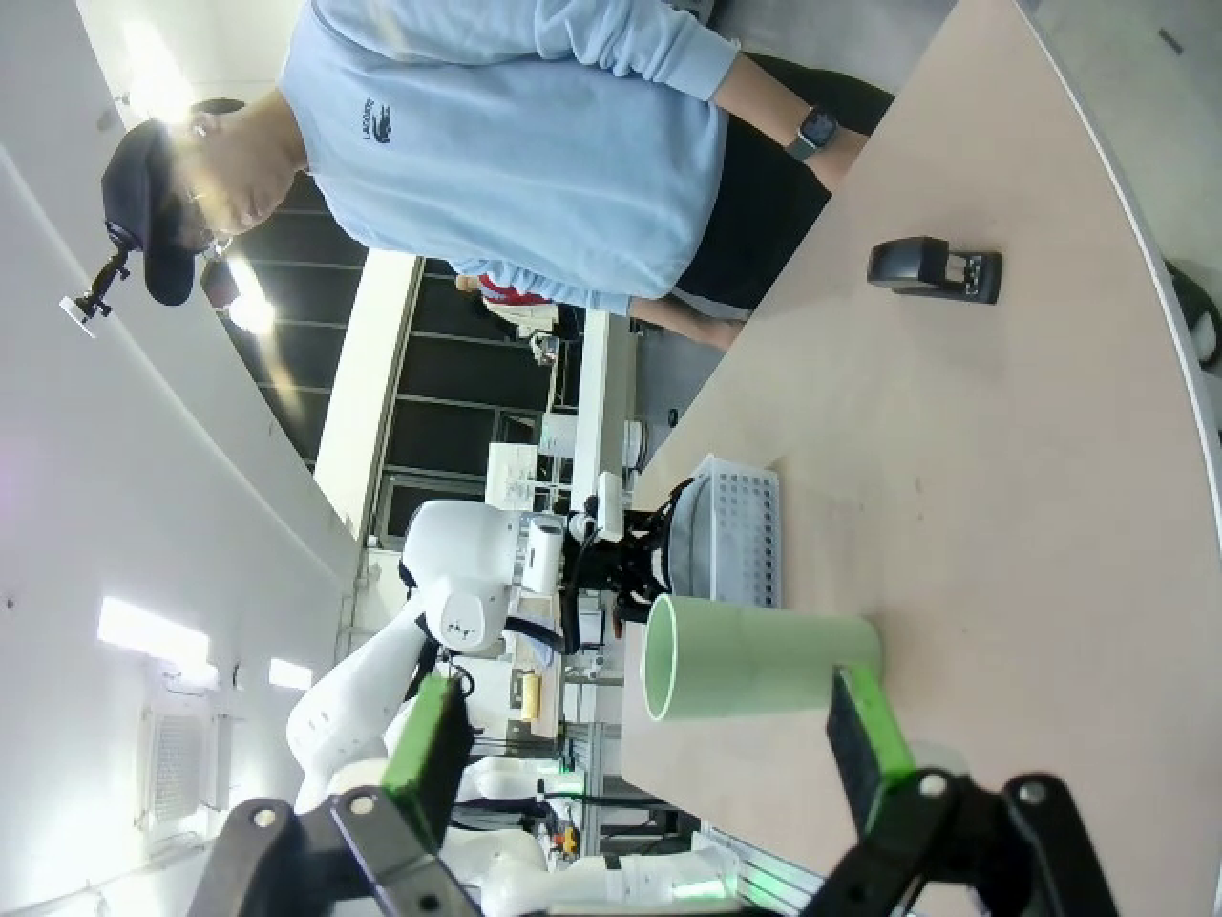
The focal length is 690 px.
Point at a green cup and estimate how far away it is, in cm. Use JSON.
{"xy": [755, 660], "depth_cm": 43.1}
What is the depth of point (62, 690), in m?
1.712
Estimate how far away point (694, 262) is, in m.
0.850
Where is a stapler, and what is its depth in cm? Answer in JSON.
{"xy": [932, 268], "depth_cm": 35.9}
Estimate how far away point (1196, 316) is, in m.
0.833
